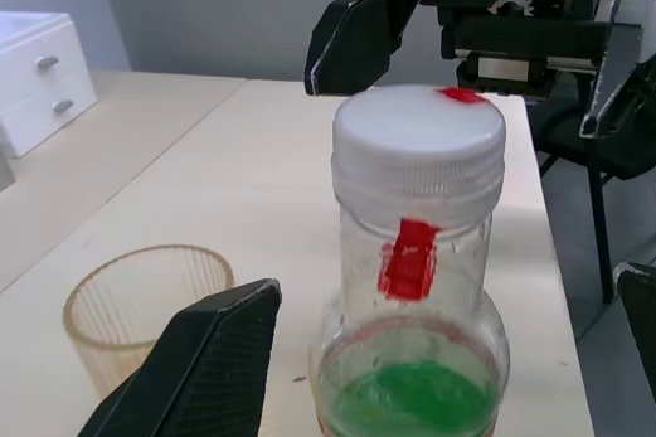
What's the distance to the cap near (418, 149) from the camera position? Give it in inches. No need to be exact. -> 4
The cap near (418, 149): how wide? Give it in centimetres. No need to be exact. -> 4
